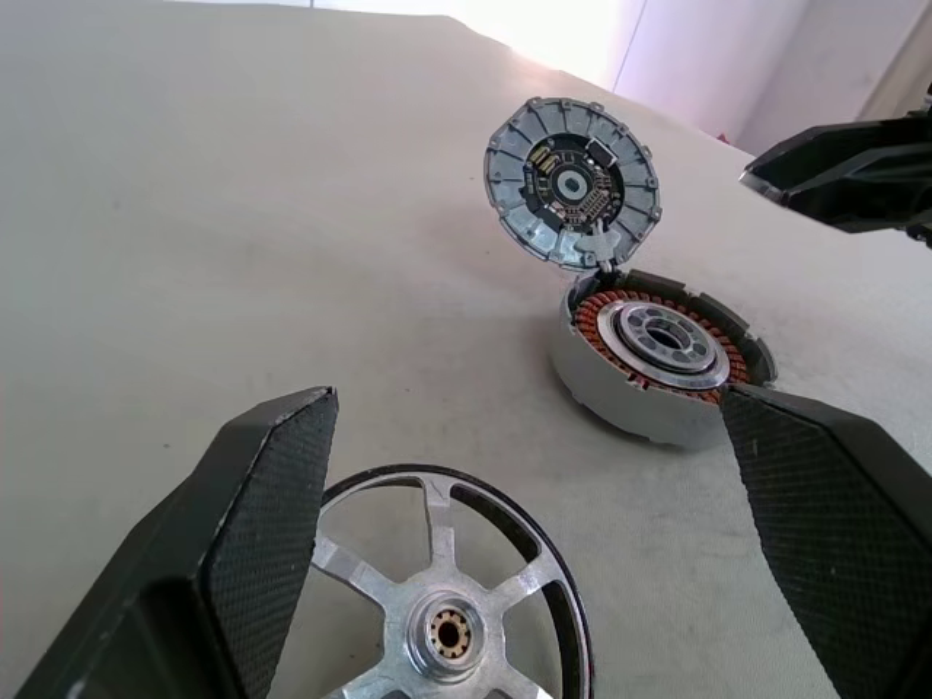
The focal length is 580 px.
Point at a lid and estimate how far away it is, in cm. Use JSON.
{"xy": [571, 181], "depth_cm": 25.2}
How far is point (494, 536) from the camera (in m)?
0.167
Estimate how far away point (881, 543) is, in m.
0.065
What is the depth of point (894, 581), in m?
0.063
